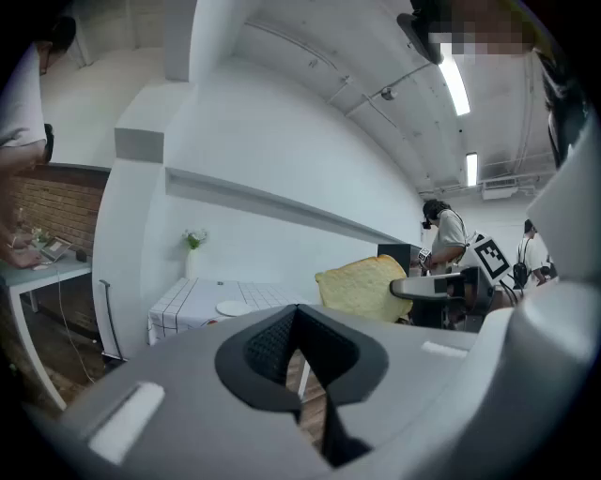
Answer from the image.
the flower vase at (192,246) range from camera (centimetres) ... 82.6
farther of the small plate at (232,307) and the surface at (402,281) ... small plate at (232,307)
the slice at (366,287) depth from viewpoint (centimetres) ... 19.3
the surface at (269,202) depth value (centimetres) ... 117.1
